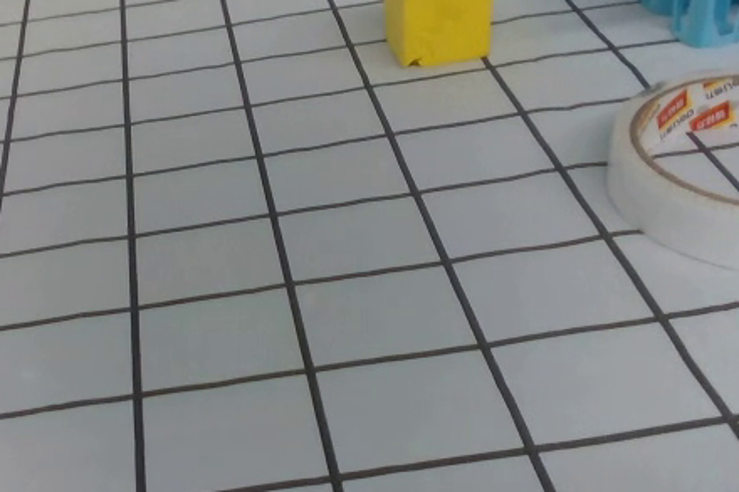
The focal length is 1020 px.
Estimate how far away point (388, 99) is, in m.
0.443
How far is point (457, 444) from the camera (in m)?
0.280
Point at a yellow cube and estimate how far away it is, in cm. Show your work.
Location: (437, 2)
Edges: (385, 4), (491, 4)
Apparent size = 491 - 385 = 106 px
True size: about 4.7 cm
Distance = focal length * true size / apparent size = 1020 * 4.7 / 106 = 45.2 cm
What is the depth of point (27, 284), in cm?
36.1
